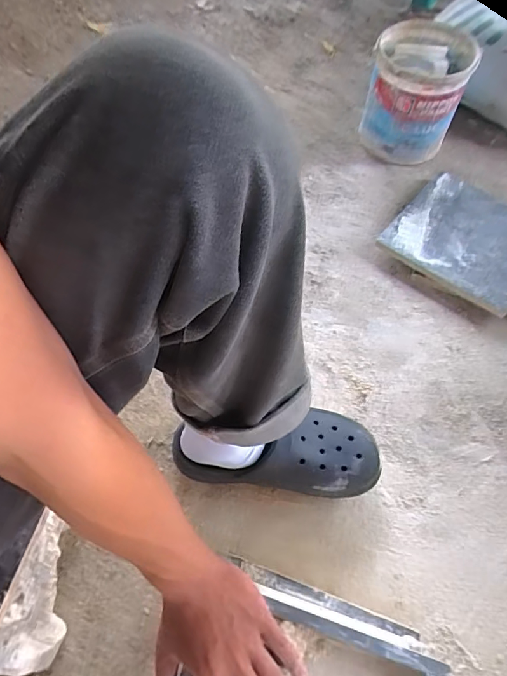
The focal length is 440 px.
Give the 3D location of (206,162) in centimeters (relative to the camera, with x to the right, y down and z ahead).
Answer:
(-1.9, -7.1, 17.9)

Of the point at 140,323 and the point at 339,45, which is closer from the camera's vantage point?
the point at 140,323

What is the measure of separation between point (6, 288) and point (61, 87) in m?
0.093

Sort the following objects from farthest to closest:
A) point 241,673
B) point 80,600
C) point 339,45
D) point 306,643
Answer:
point 339,45 > point 80,600 > point 306,643 > point 241,673

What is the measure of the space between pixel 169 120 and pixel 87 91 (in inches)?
1.58

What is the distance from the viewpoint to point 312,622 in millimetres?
426

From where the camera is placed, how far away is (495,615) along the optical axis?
557mm

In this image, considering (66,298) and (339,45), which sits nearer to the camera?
(66,298)

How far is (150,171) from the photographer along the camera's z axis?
177 millimetres

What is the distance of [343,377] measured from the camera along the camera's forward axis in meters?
0.698

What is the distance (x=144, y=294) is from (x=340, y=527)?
495 mm

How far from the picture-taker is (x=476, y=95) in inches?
40.11

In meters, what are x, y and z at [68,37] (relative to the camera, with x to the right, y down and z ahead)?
(-0.478, -0.777, 1.143)

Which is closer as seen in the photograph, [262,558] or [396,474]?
[262,558]

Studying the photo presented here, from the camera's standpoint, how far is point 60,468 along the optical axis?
23.0 centimetres

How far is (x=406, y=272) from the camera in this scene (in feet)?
2.660

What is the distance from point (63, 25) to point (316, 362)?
113.2 centimetres

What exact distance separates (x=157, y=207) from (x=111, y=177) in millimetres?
22

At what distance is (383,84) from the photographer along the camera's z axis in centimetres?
87.2

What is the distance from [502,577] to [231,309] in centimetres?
57.1

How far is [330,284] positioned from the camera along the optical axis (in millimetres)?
795

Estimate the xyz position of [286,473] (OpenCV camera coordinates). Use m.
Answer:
(0.041, 0.169, 0.553)

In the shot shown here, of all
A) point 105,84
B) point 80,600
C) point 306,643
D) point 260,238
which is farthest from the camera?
point 80,600
